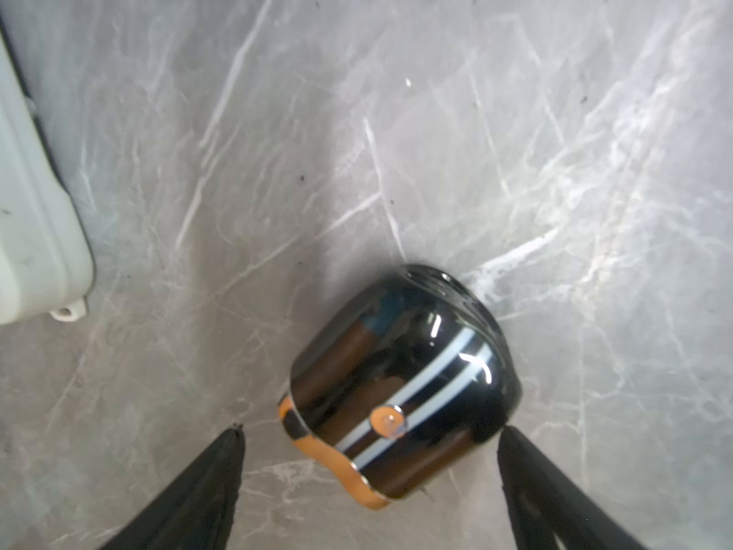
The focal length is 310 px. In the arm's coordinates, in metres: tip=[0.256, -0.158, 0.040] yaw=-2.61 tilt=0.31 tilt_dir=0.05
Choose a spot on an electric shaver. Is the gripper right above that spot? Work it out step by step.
Electric shaver: pixel (398, 381)
Going straight down, the gripper lands at: (372, 444)
Gap right in the image ~ 0.009 m
Gap up in the image ~ 0.025 m
Image right, in the arm's axes = (cos(yaw), sin(yaw)) = (cos(-2.61), sin(-2.61)) = (-0.862, -0.507)
Image up, in the arm's axes = (-sin(yaw), cos(yaw)) = (0.507, -0.862)
Move = gap right * image right + gap up * image up = 0.009 * (-0.862, -0.507) + 0.025 * (0.507, -0.862) = (0.005, -0.026) m
New position = tip + move = (0.256, -0.158) + (0.005, -0.026) = (0.261, -0.184) m
Length of the move = sqrt(0.005**2 + (-0.026)**2) = 0.026 m
Lined up (within 0.02 m)? 0.026 >= 0.02, so no
